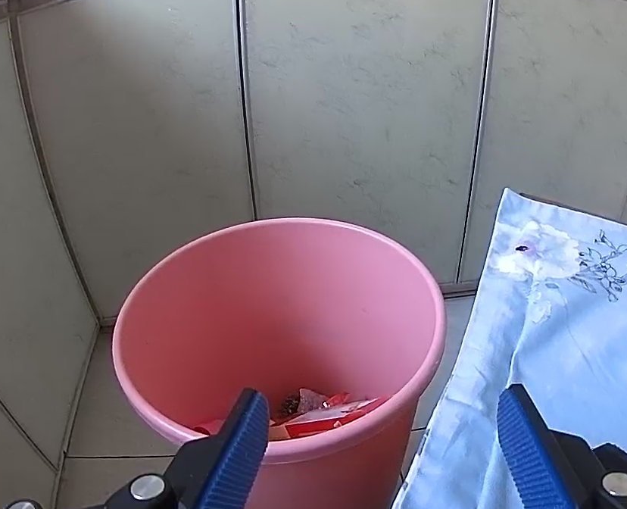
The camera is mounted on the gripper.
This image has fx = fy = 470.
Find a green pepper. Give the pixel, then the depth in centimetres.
Not in frame.
